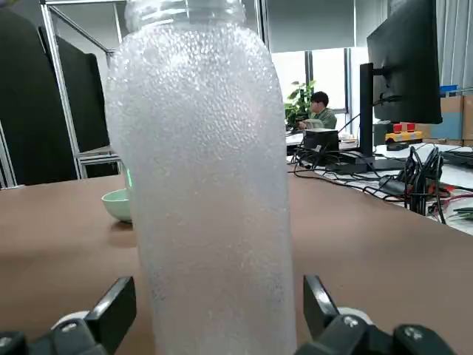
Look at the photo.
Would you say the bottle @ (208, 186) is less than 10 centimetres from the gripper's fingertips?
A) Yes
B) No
A
